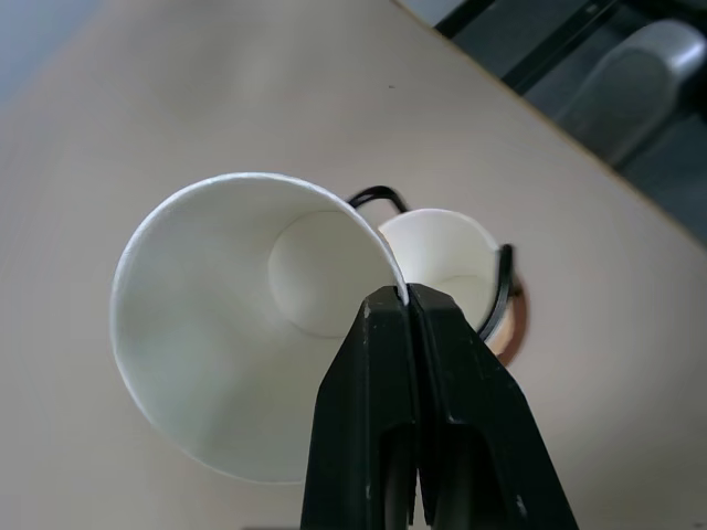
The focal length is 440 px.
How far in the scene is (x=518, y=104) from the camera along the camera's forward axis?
314 mm

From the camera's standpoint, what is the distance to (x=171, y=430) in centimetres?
10.4

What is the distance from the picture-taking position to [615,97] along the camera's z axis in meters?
0.440

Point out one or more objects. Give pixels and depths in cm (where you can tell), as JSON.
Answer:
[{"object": "paper cup", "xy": [238, 330], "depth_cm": 14.8}, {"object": "wire cup holder", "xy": [505, 298]}, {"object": "beige counter", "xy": [167, 99]}]

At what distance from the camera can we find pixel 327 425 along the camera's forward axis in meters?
0.061

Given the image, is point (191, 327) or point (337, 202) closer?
point (337, 202)

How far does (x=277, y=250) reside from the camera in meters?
0.158

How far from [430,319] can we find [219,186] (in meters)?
0.052

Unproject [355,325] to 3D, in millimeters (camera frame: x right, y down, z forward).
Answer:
(0, 10, 76)

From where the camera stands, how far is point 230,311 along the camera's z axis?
5.78 inches

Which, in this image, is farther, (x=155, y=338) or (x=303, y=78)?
(x=303, y=78)

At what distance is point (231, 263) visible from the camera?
0.470ft

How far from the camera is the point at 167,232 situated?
102mm

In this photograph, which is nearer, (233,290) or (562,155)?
(233,290)

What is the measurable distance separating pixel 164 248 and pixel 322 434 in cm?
6.8

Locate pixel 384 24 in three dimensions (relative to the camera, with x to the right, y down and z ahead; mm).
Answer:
(27, -206, 366)

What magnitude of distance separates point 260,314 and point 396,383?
103 mm
